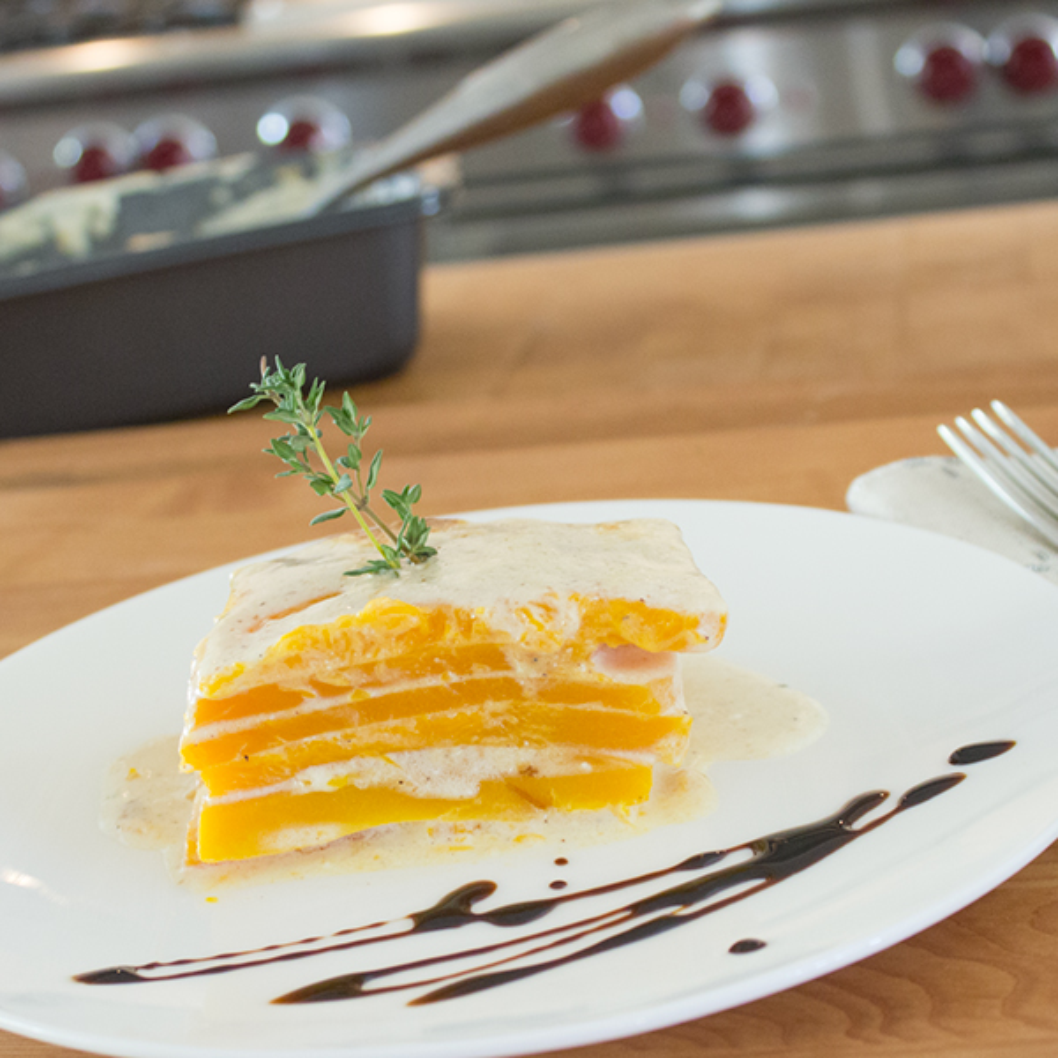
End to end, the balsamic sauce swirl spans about 15.9 centimetres.
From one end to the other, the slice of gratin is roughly 10.7 centimetres.
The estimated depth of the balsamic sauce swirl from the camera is 34.2 centimetres.
